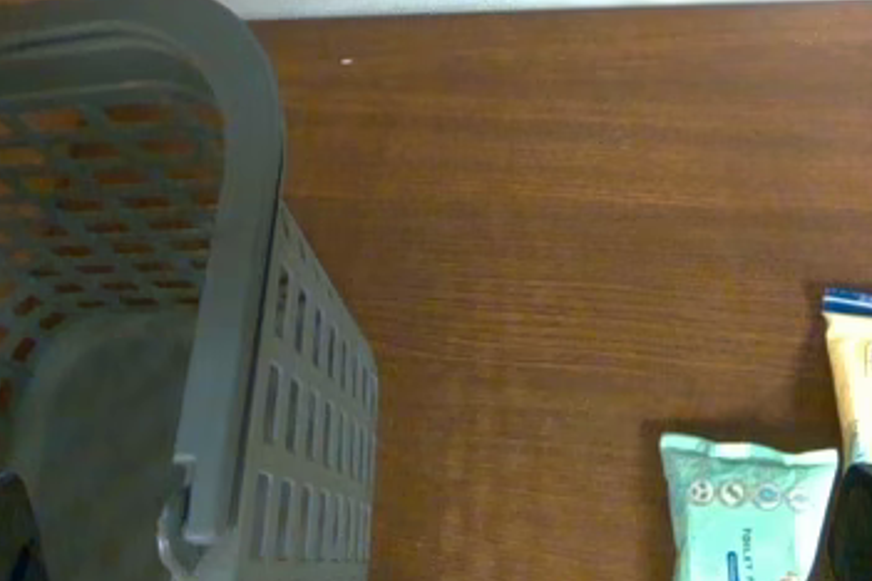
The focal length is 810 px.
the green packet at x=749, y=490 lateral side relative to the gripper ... right
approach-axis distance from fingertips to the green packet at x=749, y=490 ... 23 centimetres
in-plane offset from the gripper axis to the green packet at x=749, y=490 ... 15 centimetres to the right / 22 centimetres down
